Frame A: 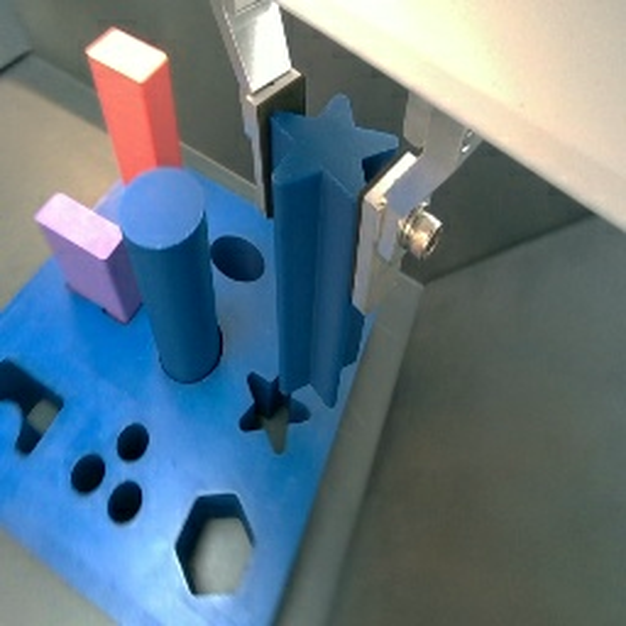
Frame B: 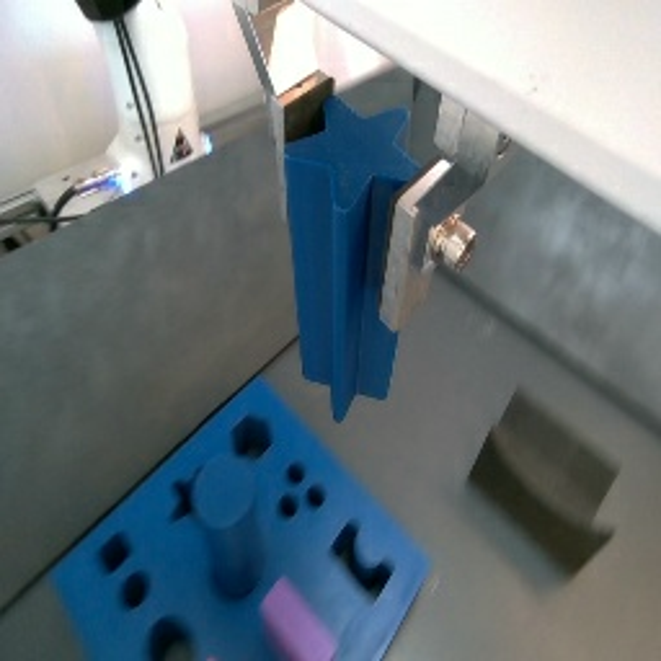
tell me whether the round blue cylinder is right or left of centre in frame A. left
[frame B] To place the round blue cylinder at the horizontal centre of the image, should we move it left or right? right
